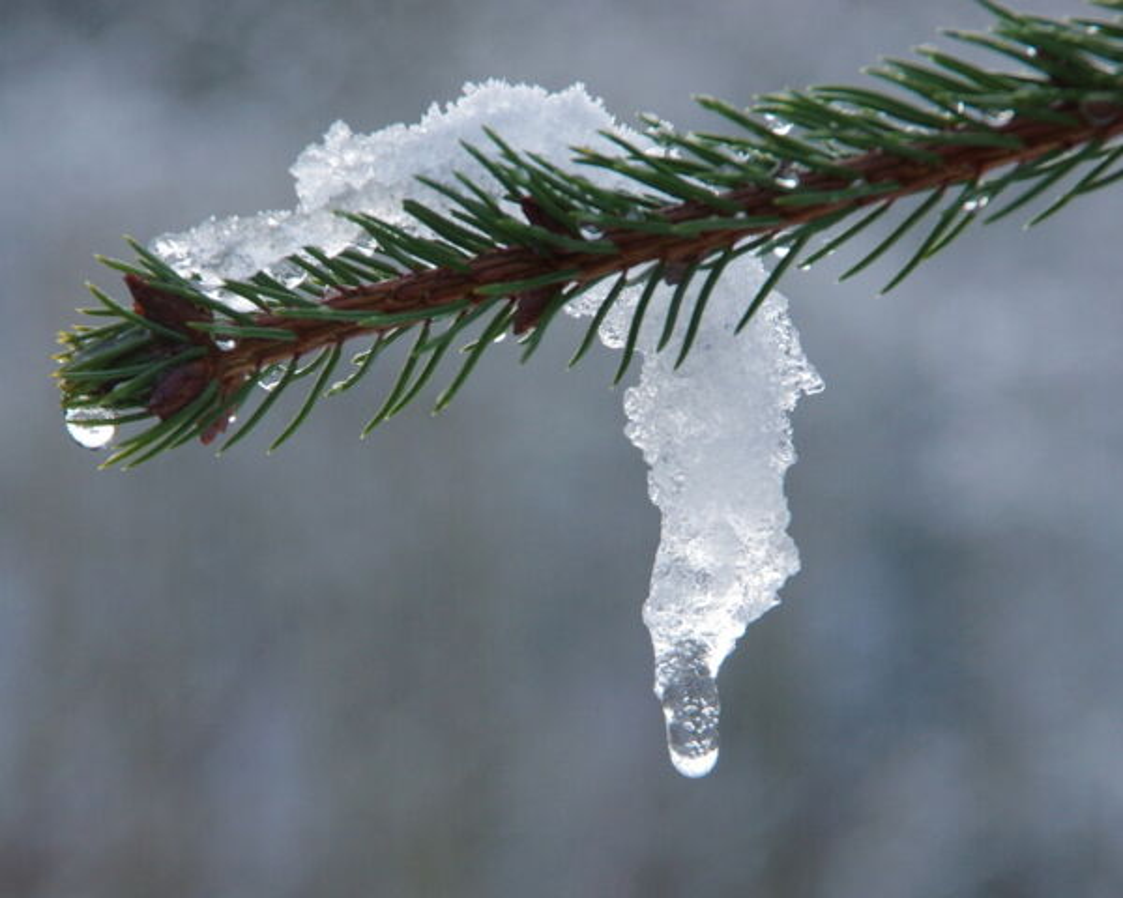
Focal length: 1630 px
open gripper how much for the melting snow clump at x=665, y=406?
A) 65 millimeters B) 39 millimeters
A) 65 millimeters
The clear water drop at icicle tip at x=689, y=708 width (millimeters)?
6 millimeters
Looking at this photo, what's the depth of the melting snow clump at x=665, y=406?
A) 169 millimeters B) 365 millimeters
A) 169 millimeters
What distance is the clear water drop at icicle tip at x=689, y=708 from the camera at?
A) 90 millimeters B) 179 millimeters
B) 179 millimeters
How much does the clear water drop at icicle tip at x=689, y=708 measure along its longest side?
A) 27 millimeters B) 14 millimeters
B) 14 millimeters
